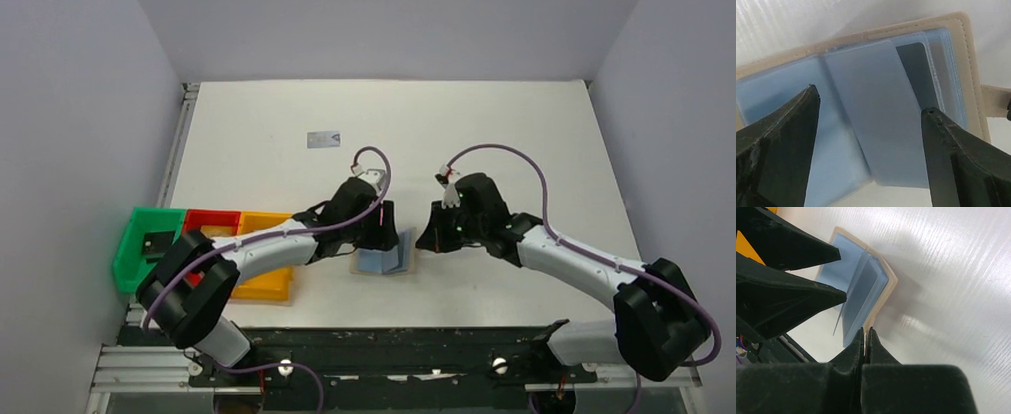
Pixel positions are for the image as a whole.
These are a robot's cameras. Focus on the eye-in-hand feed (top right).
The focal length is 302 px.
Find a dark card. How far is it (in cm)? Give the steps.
Position in the image: (914, 71)
Opposite edges: (908, 79), (930, 73)
Size in the image = sqrt((930 - 908)^2 + (79 - 73)^2) = 23 px
True size ≈ 1.2 cm
Depth = focal length * true size / size in the image = 302 * 1.2 / 23 = 15.8 cm
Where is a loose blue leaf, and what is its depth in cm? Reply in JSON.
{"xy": [870, 111], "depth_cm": 17.7}
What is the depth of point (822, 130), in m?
0.185
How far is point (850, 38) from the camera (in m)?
0.190
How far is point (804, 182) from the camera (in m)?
0.122
